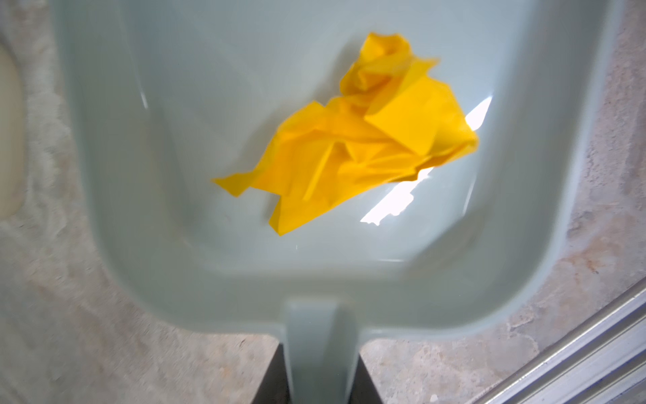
the surface at (52, 163) ↔ the surface at (266, 380) distance:
296 millimetres.
the surface at (131, 304) depth (from camera):
233 millimetres.
closest to lens, the surface at (266, 380) or the surface at (52, 163):
The surface at (266, 380).
estimated depth of the surface at (220, 388):
235 millimetres.
the surface at (131, 304) / the surface at (220, 388) distance:
123 millimetres.
camera range to the surface at (86, 260):
232 millimetres.
the surface at (67, 162) distance to camera:
217 millimetres.
line length the surface at (86, 260) to the surface at (67, 162):
93 millimetres.
